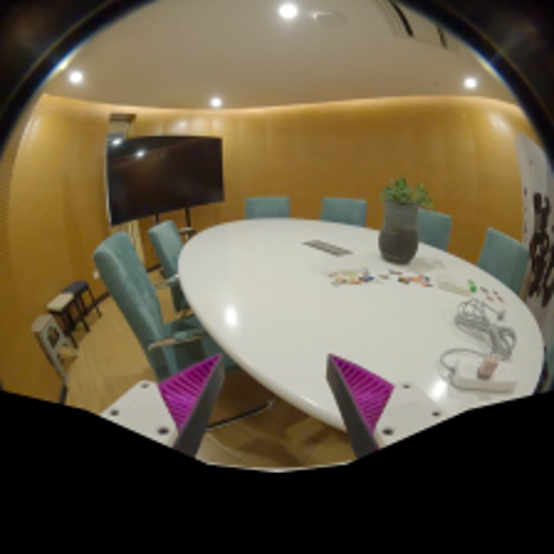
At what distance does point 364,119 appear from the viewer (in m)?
2.477

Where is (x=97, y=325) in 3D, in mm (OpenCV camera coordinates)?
(-2035, 556, 1746)

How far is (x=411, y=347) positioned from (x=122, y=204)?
2.711 m

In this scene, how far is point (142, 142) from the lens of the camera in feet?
5.835

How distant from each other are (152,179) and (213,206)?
1401mm

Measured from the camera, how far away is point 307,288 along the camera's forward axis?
714mm

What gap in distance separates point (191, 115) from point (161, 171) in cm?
136.7

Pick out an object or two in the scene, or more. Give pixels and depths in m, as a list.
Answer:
- dark screen (164, 176): 2.196 m
- potted plant (401, 223): 0.807 m
- large white oval table (273, 298): 0.660 m

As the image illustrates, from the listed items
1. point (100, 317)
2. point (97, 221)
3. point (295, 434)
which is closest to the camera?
point (295, 434)

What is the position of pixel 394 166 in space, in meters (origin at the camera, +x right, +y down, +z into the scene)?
(1.701, -1.586, 2.505)

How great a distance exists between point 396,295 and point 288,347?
41.6cm

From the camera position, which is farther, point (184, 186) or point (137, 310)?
point (184, 186)

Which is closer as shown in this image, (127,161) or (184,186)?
(127,161)

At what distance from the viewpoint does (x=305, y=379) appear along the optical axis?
14.33 inches

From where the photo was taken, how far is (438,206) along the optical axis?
216.8 cm

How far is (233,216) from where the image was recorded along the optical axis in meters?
3.623

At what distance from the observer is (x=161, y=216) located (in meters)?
3.011

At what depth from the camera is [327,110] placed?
268.2cm
